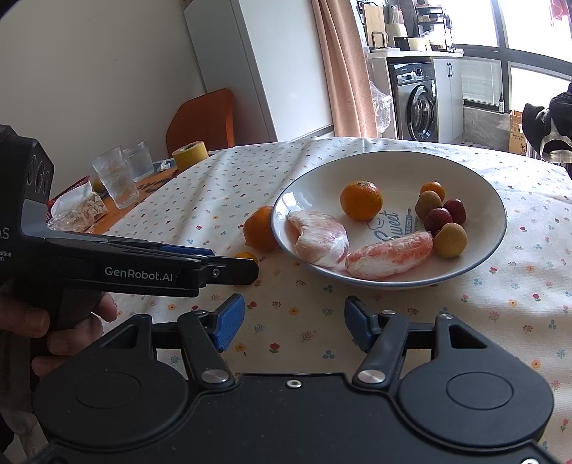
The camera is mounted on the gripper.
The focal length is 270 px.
An instruction says 'move ___ from the large orange near column 360, row 198 to reach the yellow tape roll near column 191, row 154' in the camera's view. Which word would make it wrong, left or right? right
If the yellow tape roll near column 191, row 154's image x-coordinate (increasing rightward) were mistakenly reported using the large orange near column 360, row 198's, would the value be too large or too small? too large
If this photo were rotated 360 degrees, which side would the wide white plate near column 398, row 173 be on, left or right? right
